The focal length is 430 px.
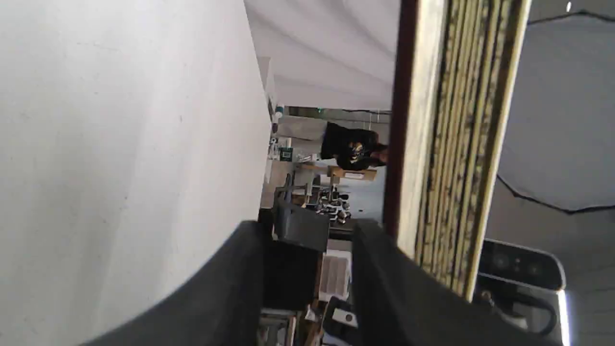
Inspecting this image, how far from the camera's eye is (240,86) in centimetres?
57.1

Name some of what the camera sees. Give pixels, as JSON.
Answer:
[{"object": "fan", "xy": [457, 144]}]

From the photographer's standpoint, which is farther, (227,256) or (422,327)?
(227,256)

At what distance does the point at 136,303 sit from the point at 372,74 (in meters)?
2.478

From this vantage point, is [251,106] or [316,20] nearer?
[251,106]

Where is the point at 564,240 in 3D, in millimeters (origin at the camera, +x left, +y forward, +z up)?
(-2082, 3463, -740)

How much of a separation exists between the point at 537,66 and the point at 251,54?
2.184m

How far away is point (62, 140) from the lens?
20.1cm

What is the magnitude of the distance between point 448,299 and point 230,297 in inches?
1.51

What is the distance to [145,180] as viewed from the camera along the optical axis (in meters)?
0.296

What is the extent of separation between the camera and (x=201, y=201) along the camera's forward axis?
0.434 meters

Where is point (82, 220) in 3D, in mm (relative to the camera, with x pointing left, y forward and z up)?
(113, 225, -37)

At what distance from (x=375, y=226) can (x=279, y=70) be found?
2481 millimetres

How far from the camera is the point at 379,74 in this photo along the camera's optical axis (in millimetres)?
2672

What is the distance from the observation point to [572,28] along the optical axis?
2300mm

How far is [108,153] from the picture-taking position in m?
0.244

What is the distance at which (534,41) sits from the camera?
233.7 cm

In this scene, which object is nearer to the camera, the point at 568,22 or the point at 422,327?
the point at 422,327
